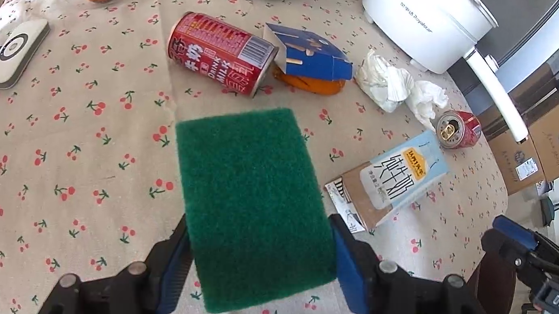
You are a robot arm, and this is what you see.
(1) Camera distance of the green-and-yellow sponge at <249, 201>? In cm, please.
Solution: Approx. 10.0 centimetres
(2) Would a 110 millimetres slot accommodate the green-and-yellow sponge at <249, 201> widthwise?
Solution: Yes
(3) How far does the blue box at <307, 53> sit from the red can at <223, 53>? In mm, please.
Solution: Approx. 72 millimetres
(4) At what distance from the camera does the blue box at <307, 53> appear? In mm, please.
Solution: Approx. 198 millimetres
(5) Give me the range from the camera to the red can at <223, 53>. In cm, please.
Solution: Approx. 17.7 centimetres
